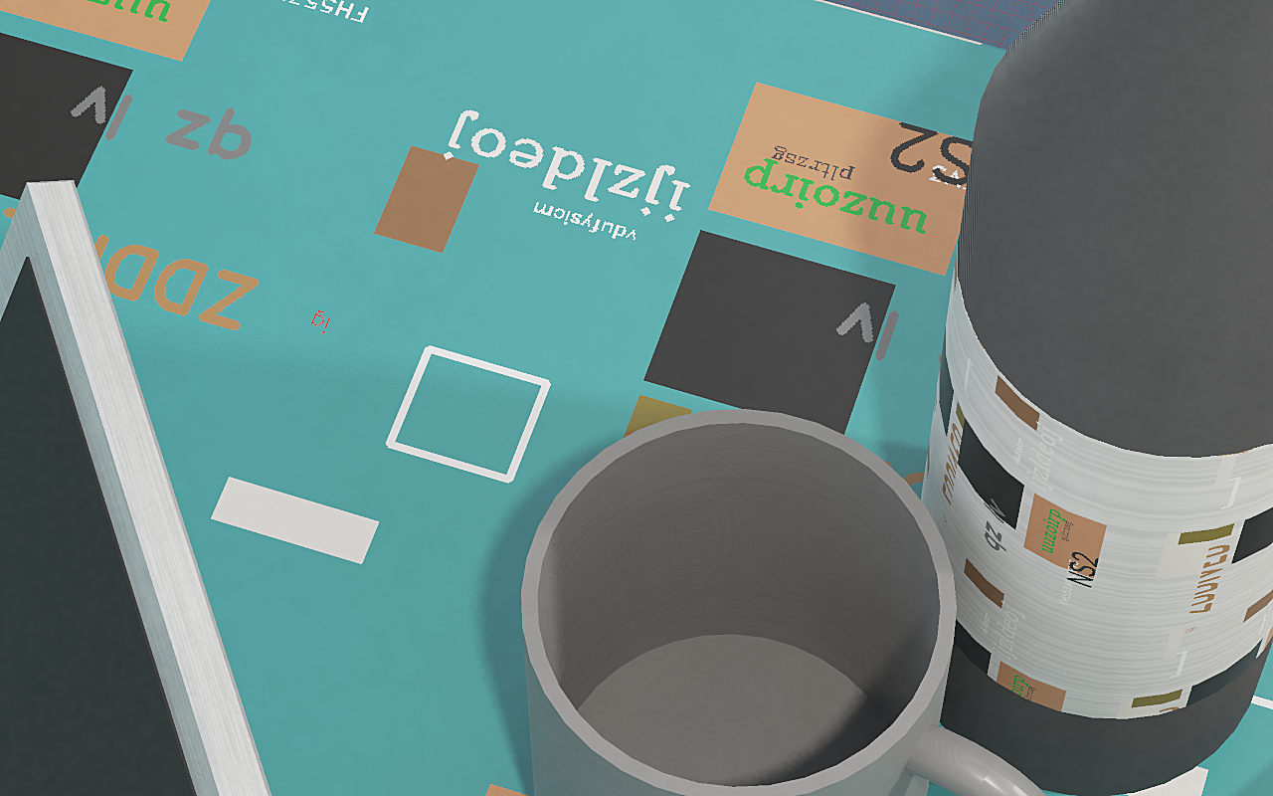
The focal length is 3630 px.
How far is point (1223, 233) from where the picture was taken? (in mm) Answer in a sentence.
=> From the look of it, point (1223, 233) is 573 millimetres from the camera.
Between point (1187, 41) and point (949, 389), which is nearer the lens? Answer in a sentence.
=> From the camera's viewpoint, the closer of point (949, 389) and point (1187, 41) is point (1187, 41).
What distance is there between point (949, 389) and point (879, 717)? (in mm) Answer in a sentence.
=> The distance from point (949, 389) to point (879, 717) is 115 millimetres.
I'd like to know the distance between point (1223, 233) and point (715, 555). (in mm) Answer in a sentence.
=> The real-world distance between point (1223, 233) and point (715, 555) is approximately 185 millimetres.
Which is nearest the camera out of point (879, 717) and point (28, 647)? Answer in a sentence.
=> Between point (879, 717) and point (28, 647), the one closer to the camera is point (28, 647).
